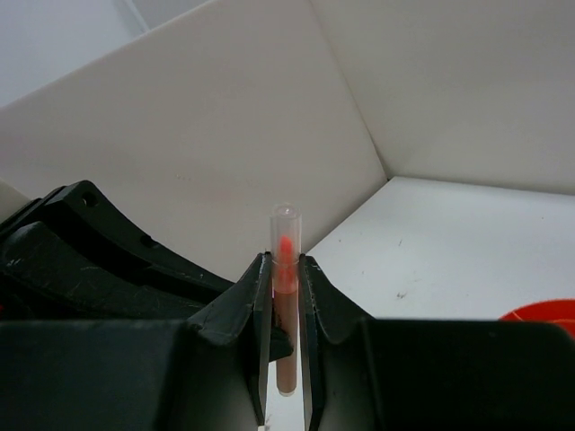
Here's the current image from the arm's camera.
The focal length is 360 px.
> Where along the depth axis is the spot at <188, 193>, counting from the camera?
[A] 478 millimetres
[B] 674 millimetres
B
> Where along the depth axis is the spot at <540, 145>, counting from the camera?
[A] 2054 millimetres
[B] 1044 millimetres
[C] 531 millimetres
C
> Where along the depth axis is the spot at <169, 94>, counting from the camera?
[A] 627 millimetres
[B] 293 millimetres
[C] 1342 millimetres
A
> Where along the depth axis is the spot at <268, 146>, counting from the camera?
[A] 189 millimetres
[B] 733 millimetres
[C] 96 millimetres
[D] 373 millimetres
B
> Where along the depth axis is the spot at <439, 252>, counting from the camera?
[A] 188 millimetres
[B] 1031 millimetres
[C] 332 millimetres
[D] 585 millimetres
D
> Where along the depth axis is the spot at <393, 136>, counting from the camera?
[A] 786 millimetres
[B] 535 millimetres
A
